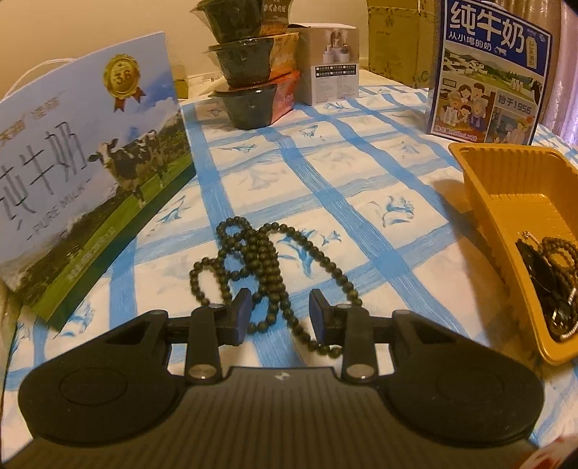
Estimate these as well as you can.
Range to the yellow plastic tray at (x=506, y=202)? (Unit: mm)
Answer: 262 millimetres
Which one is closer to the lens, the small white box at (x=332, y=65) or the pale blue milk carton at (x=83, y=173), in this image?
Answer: The pale blue milk carton
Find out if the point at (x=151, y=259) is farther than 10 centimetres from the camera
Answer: Yes
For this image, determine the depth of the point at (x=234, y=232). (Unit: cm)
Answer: 26 centimetres
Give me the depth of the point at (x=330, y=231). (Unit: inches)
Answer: 10 inches
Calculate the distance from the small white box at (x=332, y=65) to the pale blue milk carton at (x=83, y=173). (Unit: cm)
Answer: 50 centimetres
